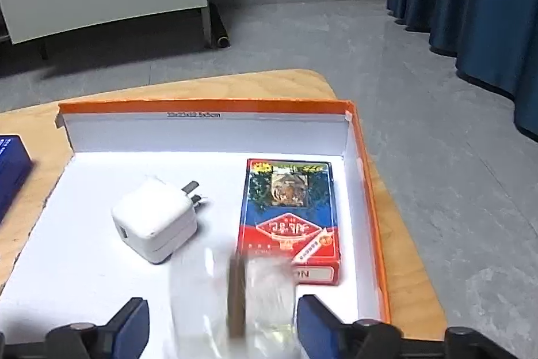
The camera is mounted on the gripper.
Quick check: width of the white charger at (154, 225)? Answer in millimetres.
59mm.

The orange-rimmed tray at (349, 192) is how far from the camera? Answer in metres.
0.265m.

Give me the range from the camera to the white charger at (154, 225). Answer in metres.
0.242m.

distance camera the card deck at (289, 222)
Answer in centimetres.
24.5cm.

